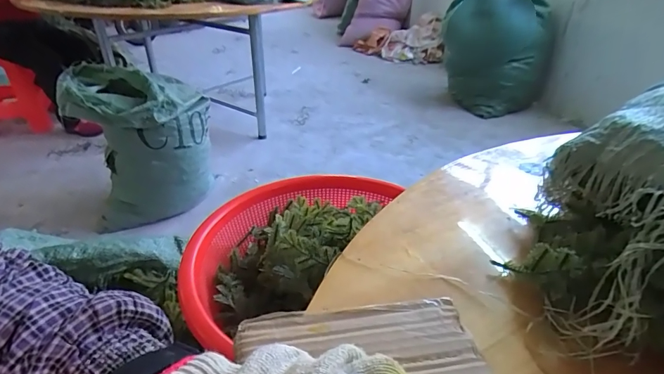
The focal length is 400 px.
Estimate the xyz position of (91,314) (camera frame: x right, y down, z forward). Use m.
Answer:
(-0.149, 0.079, 0.248)

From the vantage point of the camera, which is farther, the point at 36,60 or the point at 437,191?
the point at 36,60

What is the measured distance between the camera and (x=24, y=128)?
79.86 inches

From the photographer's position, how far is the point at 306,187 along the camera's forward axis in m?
0.75

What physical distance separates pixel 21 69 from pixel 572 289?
7.843 ft

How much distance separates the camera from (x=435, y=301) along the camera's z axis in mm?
331

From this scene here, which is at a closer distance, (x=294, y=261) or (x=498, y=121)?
(x=294, y=261)

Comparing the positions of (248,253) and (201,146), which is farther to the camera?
(201,146)

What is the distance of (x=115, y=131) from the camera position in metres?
1.33

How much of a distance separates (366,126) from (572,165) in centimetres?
199.6

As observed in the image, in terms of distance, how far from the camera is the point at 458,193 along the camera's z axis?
1.581 ft

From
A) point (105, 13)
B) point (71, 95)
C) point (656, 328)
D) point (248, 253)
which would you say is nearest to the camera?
point (656, 328)

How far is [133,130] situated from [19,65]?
1.06 meters

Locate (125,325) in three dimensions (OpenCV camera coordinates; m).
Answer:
(-0.135, 0.091, 0.263)

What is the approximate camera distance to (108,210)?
1.51 metres

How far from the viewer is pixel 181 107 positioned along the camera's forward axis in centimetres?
138.0

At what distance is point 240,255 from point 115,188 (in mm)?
1067

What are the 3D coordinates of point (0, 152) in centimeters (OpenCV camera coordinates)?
(-163.2, -17.1, 197.5)

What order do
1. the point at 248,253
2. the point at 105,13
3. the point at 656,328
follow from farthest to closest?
1. the point at 105,13
2. the point at 248,253
3. the point at 656,328

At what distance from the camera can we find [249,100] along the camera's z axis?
256.5 centimetres

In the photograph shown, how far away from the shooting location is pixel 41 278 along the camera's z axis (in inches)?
11.95

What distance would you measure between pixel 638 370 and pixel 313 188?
0.55 m

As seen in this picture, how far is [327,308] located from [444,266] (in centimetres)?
12.2
